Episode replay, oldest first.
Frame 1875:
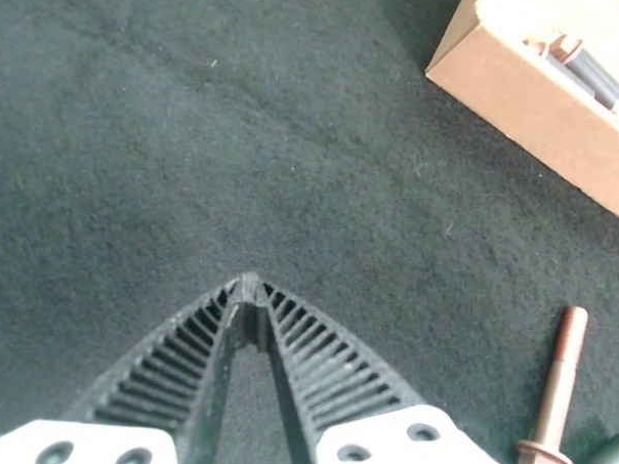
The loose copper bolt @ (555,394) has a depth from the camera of 18 centimeters.
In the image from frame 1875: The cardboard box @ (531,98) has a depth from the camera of 20 centimeters.
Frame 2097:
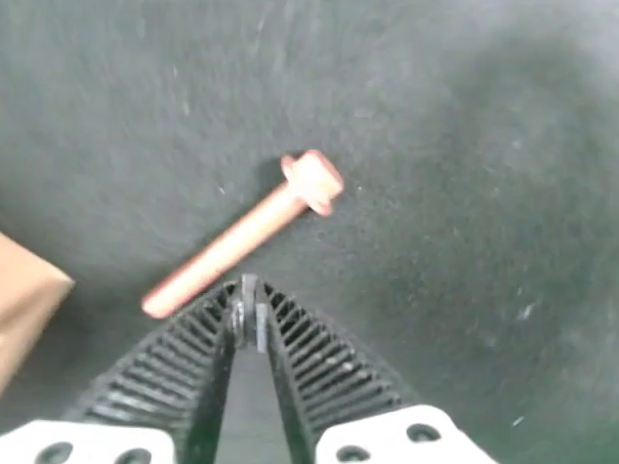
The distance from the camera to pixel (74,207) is 15 centimeters.
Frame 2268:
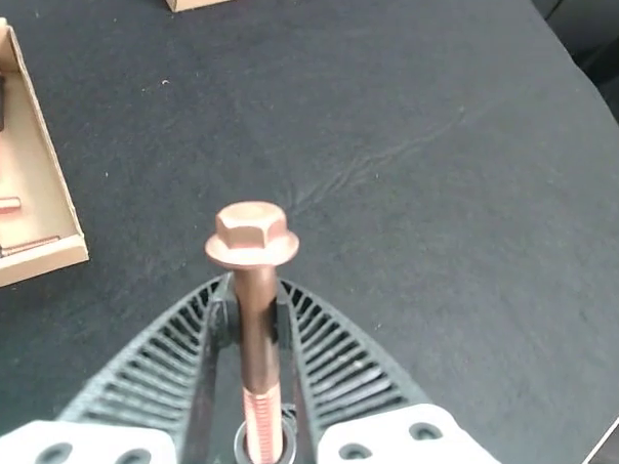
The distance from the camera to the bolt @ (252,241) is 11 centimeters.
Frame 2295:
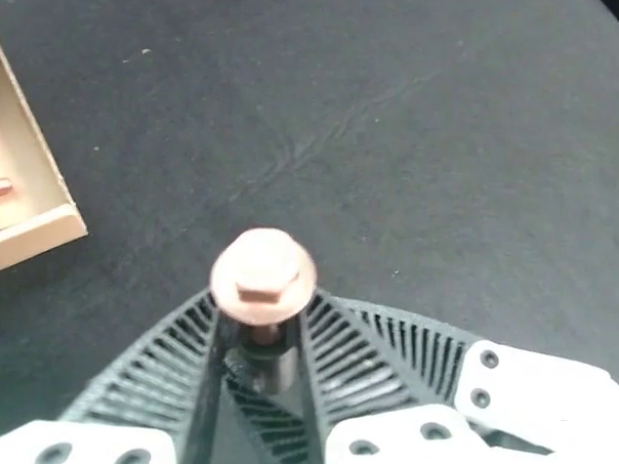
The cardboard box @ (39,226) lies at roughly 23 centimeters from the camera.
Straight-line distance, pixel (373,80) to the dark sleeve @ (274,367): 28 centimeters.
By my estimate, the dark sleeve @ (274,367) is 12 centimeters from the camera.
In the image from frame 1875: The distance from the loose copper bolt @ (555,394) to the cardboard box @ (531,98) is 12 centimeters.
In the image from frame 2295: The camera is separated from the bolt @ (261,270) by 11 centimeters.
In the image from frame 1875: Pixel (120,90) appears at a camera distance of 17 centimeters.
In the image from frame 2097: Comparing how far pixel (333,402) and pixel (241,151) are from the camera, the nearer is pixel (333,402).
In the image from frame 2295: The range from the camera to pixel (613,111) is 40 centimeters.
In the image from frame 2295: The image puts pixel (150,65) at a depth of 31 centimeters.
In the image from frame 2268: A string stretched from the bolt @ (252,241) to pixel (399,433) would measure 5 centimeters.
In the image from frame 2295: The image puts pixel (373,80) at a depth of 35 centimeters.
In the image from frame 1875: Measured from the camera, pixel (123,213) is 16 centimeters away.
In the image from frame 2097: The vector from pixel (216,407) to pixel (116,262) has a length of 8 centimeters.
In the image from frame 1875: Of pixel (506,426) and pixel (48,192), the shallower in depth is pixel (48,192).
